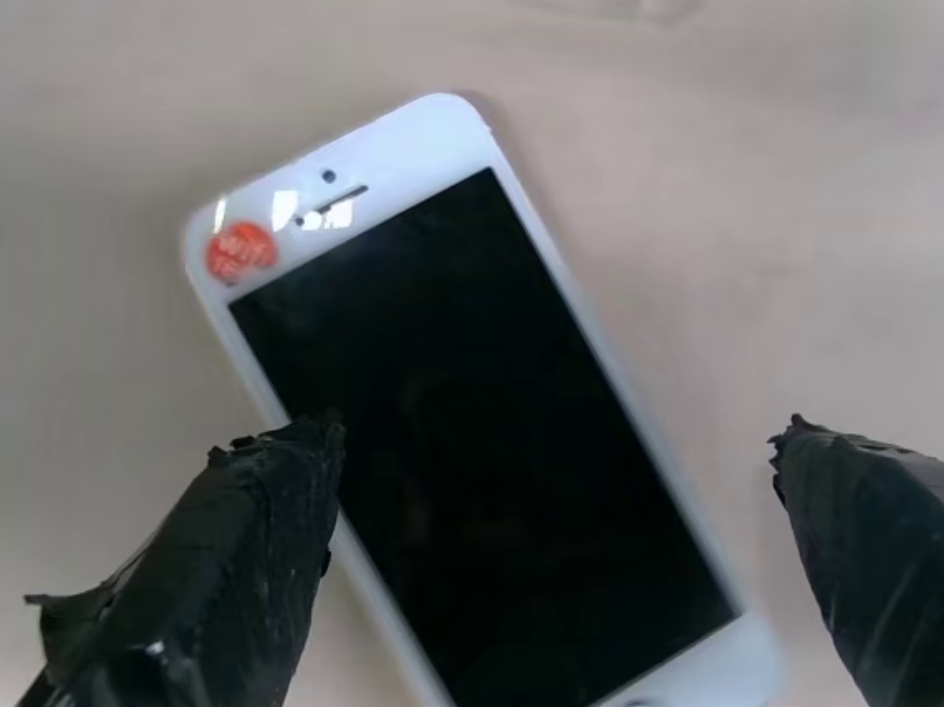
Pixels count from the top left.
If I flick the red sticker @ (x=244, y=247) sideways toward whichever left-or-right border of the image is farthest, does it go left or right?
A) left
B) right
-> B
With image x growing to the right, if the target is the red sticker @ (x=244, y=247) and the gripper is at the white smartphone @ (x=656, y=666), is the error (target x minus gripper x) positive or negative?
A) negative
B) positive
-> A
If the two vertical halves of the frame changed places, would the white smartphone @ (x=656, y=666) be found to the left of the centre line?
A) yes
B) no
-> A
